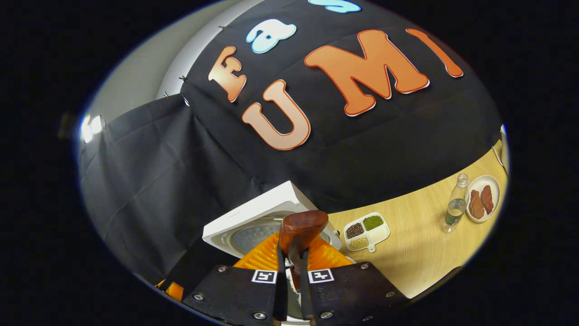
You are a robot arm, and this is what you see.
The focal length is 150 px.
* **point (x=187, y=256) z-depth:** 39.8 centimetres.
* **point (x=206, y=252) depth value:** 48.2 centimetres.
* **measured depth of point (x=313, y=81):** 42.8 centimetres.
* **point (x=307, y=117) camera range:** 53.5 centimetres.
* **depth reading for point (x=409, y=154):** 42.7 centimetres.
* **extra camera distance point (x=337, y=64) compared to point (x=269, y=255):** 25.6 centimetres.
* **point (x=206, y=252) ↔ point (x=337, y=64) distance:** 102.3 centimetres.
